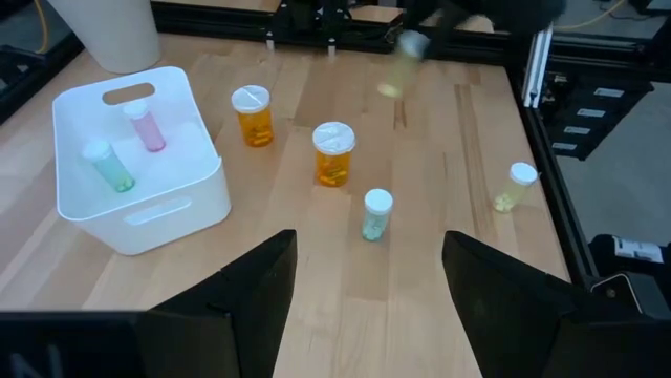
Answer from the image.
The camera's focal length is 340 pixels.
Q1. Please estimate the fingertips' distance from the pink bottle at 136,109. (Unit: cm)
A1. Close to 38 cm.

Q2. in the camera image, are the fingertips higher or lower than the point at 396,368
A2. The fingertips are higher in the camera image.

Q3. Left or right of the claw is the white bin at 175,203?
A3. left

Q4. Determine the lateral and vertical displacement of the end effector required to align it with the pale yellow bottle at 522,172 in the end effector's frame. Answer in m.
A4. Move the gripper 0.18 m right and 0.05 m down.

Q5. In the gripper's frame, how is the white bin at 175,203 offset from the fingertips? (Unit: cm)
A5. The TCP reaches the white bin at 175,203 after a tool-frame translation of 16 cm left, 6 cm down and 19 cm forward.

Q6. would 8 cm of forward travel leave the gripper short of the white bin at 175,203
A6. Yep.

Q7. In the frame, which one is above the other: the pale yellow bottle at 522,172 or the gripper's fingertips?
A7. In the frame, the pale yellow bottle at 522,172 is above the gripper's fingertips.

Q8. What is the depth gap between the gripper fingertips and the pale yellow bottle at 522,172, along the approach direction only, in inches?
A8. About 10 in.

